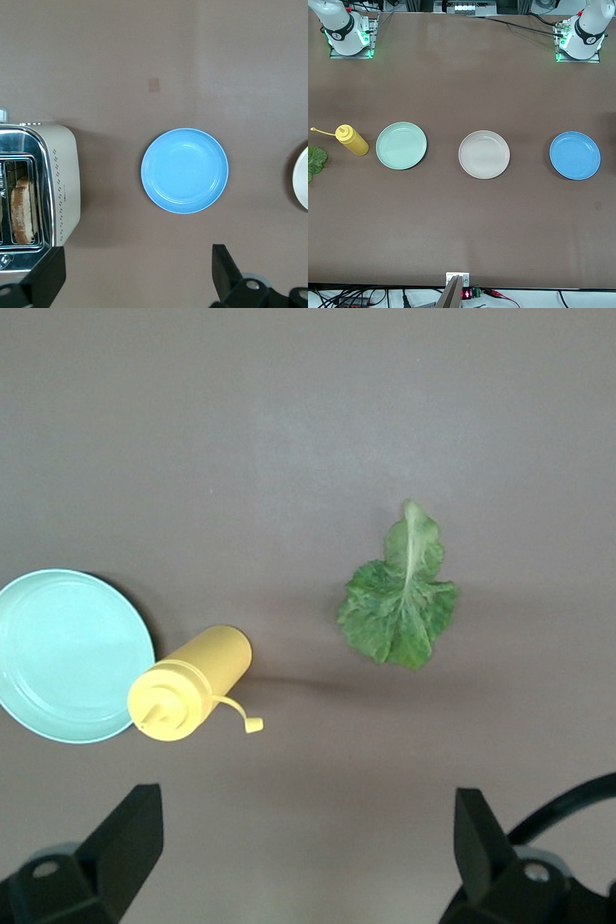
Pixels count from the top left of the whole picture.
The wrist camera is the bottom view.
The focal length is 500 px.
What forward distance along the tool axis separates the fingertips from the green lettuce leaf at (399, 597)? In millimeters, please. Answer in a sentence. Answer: Along the gripper's pointing direction, the green lettuce leaf at (399, 597) lies ahead of the fingertips by 360 millimeters.
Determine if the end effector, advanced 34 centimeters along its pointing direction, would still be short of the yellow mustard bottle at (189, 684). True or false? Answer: false
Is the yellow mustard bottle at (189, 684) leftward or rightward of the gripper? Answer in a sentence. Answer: To bring the tool in line with the yellow mustard bottle at (189, 684), nudge it left.
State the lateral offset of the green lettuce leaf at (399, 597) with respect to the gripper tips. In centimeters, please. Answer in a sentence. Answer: Measured sideways from the fingers, the position of the green lettuce leaf at (399, 597) is 7 centimeters to the right.
